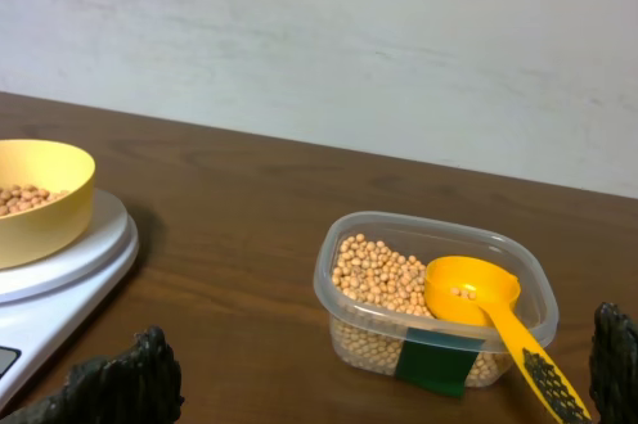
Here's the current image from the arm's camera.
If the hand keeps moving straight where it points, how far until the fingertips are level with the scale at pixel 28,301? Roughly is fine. Estimated 15 cm.
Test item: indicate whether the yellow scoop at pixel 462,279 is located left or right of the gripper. right
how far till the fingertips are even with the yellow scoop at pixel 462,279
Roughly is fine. About 19 cm, forward only.
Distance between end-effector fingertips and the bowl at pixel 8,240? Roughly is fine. 27 cm in a straight line.
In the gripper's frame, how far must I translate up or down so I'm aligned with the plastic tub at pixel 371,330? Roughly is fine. It's 9 cm down in the gripper's frame.
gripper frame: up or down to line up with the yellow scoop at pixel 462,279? Move down.
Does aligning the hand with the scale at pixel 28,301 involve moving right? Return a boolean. false
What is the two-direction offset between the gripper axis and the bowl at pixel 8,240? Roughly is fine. The alignment correction needed for the bowl at pixel 8,240 in the tool frame is 22 cm left and 5 cm down.
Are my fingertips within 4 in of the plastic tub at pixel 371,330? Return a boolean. false
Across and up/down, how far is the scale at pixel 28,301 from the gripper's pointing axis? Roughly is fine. The gripper should go 22 cm left and 9 cm down.
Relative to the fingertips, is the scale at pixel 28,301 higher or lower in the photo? The scale at pixel 28,301 is higher in the photo.
